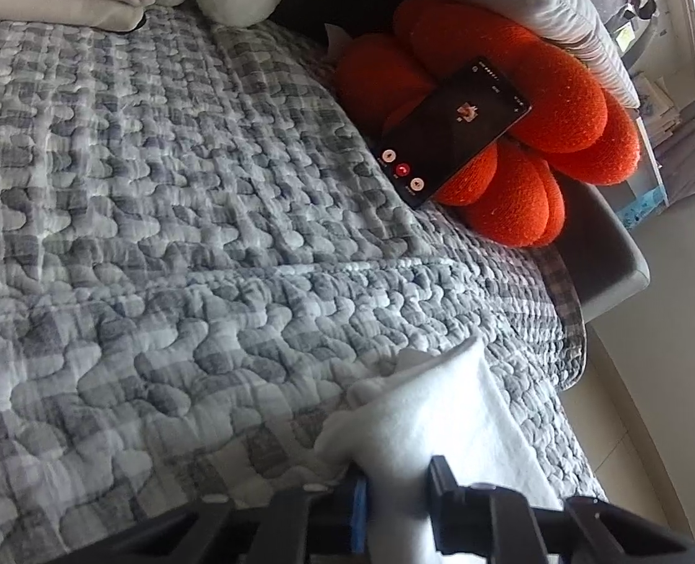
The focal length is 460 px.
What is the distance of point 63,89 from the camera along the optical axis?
0.244m

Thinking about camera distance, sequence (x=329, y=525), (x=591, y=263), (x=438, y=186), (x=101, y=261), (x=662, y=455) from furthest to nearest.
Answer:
(x=662, y=455), (x=591, y=263), (x=438, y=186), (x=101, y=261), (x=329, y=525)

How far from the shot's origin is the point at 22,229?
0.171m

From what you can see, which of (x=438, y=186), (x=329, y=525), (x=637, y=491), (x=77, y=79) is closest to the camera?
(x=329, y=525)

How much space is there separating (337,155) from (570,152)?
27.3 cm

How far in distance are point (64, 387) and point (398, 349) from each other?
0.181m

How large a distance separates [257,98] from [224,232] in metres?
0.190

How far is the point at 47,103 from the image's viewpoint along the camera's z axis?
0.227m

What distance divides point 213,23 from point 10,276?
1.313 feet

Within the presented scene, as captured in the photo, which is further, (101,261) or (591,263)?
(591,263)

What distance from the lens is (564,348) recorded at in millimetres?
627

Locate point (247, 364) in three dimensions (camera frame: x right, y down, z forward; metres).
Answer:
(-0.043, 0.034, 0.192)

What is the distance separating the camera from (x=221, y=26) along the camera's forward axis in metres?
0.437

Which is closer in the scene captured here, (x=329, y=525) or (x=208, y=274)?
(x=329, y=525)

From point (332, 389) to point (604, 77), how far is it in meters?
0.599

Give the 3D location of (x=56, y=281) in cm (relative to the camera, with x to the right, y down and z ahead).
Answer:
(-12.4, -0.5, 16.9)

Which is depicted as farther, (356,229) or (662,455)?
(662,455)

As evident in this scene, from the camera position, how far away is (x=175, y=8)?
425 mm

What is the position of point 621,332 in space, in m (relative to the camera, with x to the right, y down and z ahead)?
(1.263, 0.197, 1.875)

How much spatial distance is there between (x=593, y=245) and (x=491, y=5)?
1.263ft

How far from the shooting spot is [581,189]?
25.29 inches

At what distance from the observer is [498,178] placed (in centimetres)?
48.3

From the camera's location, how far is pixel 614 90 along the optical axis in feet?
1.874
